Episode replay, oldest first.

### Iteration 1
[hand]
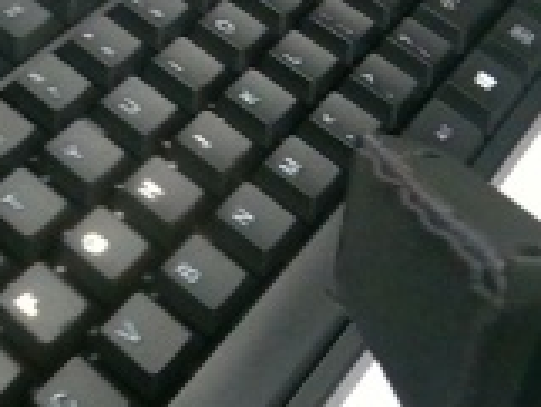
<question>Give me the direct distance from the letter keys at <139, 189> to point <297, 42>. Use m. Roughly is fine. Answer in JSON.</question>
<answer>{"estimate_m": 0.06}</answer>
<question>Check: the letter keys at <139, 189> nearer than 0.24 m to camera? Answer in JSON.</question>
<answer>{"estimate": true}</answer>
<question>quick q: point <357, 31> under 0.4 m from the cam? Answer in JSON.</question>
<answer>{"estimate": true}</answer>

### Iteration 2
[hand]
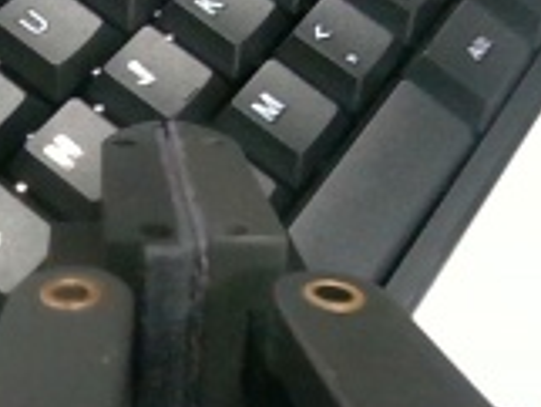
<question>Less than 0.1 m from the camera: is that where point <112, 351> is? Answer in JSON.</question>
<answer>{"estimate": true}</answer>
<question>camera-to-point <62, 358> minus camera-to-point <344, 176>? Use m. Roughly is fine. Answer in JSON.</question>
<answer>{"estimate_m": -0.06}</answer>
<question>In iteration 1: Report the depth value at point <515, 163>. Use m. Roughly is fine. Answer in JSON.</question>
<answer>{"estimate_m": 0.22}</answer>
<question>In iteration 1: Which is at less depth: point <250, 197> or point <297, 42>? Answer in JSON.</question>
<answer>{"estimate": "point <250, 197>"}</answer>
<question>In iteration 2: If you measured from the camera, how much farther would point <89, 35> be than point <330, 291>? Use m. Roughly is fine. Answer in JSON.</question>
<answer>{"estimate_m": 0.04}</answer>
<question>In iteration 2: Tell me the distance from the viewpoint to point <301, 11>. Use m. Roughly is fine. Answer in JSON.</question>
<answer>{"estimate_m": 0.14}</answer>
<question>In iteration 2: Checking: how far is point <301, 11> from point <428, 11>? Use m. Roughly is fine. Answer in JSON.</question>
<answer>{"estimate_m": 0.02}</answer>
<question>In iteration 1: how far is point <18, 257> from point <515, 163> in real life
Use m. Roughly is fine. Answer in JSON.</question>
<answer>{"estimate_m": 0.14}</answer>
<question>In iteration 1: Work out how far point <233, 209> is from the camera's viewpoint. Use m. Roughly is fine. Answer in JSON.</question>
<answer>{"estimate_m": 0.16}</answer>
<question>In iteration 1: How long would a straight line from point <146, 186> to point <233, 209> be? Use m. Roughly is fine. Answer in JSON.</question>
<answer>{"estimate_m": 0.02}</answer>
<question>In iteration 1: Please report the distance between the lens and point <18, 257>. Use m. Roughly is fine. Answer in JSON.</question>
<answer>{"estimate_m": 0.14}</answer>
